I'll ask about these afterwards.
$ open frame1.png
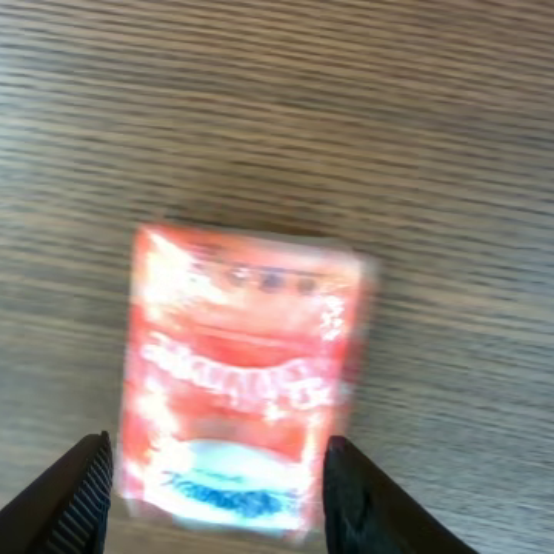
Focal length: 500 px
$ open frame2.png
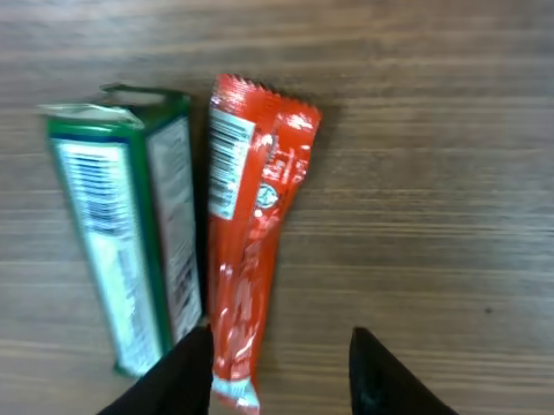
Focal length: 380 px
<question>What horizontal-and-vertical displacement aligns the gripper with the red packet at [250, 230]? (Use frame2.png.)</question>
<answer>left 10 millimetres, up 12 millimetres</answer>
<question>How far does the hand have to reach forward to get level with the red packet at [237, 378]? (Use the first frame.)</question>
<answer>18 millimetres</answer>
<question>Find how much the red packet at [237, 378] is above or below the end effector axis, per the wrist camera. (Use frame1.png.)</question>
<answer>up 6 millimetres</answer>
